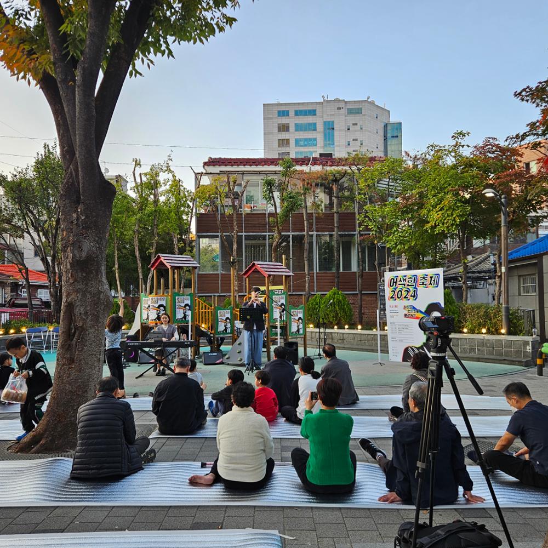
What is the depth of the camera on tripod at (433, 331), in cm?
352.0
